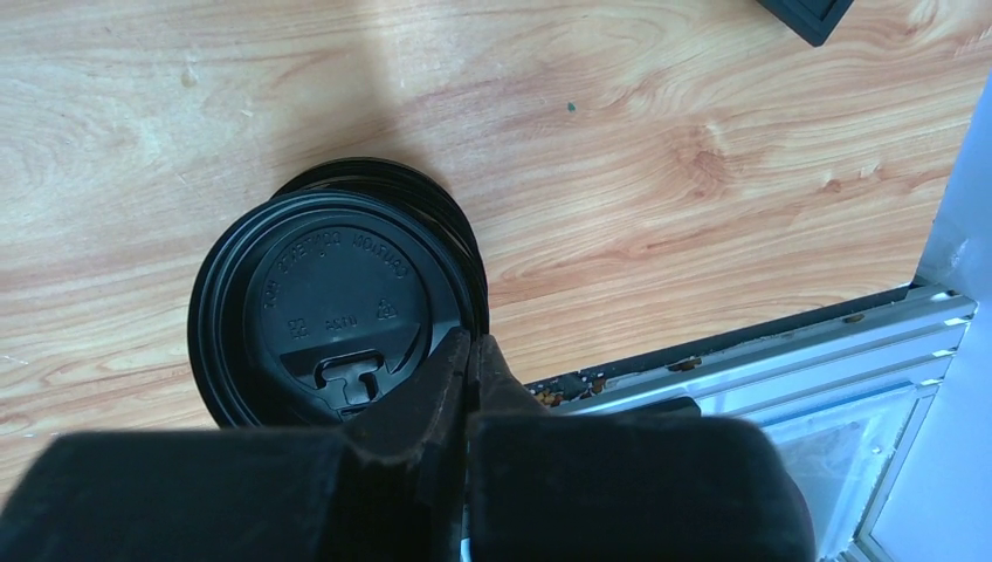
whats the distance gripper tips -> the lid
No need to be exact. 4 cm
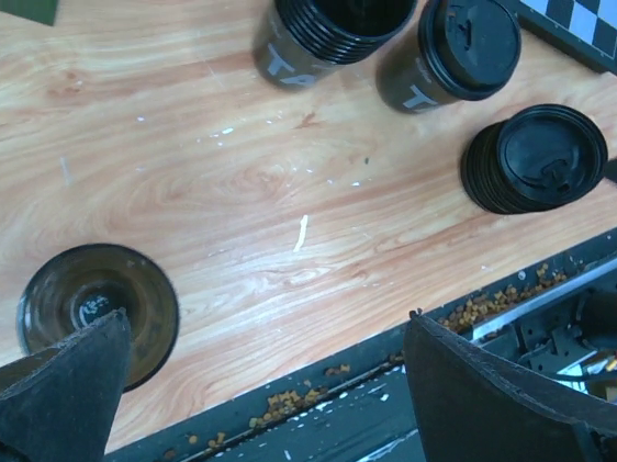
whats the distance gripper tips -> the cup at (451, 65)
No need to be exact. 29 cm
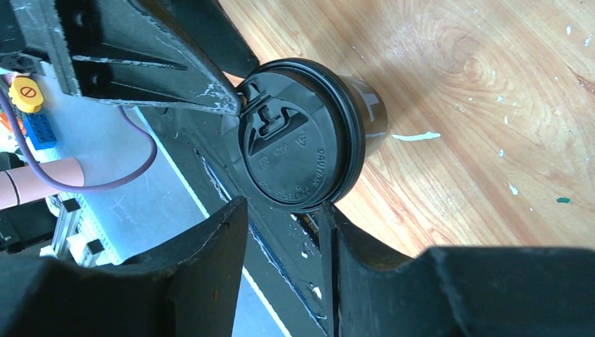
whats the distance gripper tips -> the top lid
No need to be exact. 4 cm
